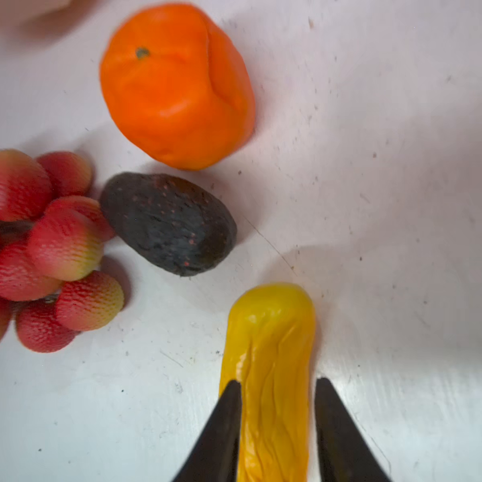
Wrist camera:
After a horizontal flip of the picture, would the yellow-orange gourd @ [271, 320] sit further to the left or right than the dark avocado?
left
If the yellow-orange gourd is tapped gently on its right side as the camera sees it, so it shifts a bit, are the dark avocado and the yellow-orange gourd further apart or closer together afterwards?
closer together
